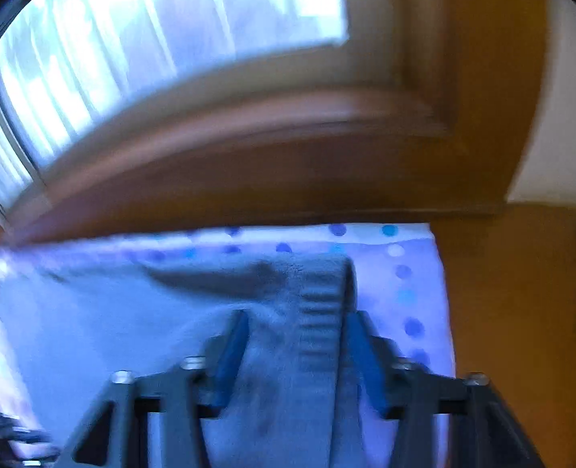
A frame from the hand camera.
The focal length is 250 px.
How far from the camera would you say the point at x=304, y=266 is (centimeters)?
14.5
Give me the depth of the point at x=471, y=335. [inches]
5.1
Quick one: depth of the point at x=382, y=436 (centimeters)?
9.4
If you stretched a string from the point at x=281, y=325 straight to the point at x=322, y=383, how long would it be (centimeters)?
4.2
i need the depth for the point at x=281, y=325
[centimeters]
13.7
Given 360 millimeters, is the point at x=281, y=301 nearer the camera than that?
Yes.
